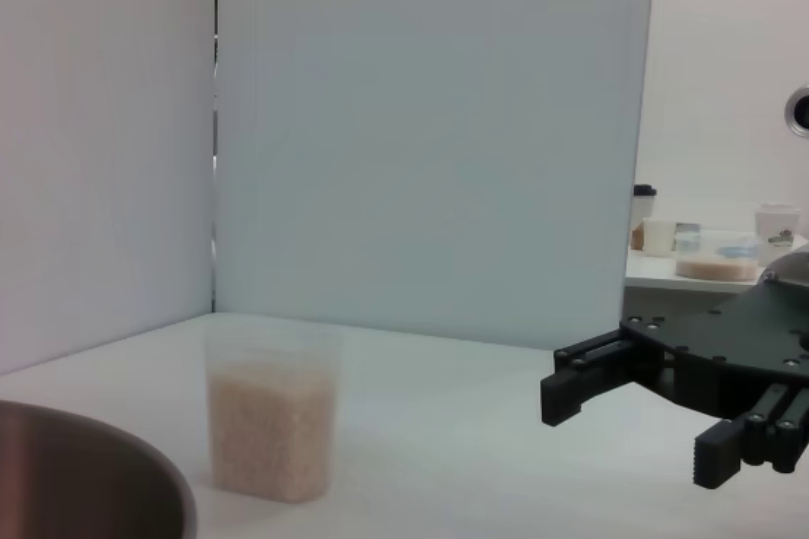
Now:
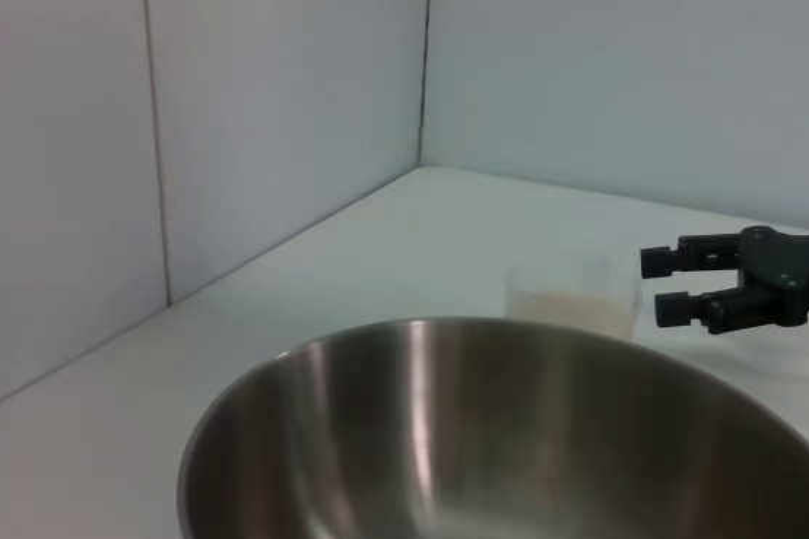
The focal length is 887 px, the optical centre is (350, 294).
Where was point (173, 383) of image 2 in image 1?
out of view
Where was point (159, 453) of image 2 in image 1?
out of view
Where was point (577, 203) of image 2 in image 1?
[359, 338]
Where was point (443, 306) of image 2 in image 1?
[185, 410]
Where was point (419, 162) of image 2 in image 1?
[211, 310]
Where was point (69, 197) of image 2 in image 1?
out of view
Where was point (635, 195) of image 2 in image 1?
[418, 331]
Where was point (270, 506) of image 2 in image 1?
out of view
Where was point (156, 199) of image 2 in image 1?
out of view
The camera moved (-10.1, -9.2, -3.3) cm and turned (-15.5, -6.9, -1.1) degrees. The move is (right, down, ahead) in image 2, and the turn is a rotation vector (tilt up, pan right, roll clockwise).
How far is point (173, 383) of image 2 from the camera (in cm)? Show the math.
In image 1: out of view, so can't triangulate
Estimated depth ≈ 51.7 cm
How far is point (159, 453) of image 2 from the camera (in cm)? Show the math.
In image 1: out of view, so can't triangulate
Estimated depth ≈ 45.4 cm
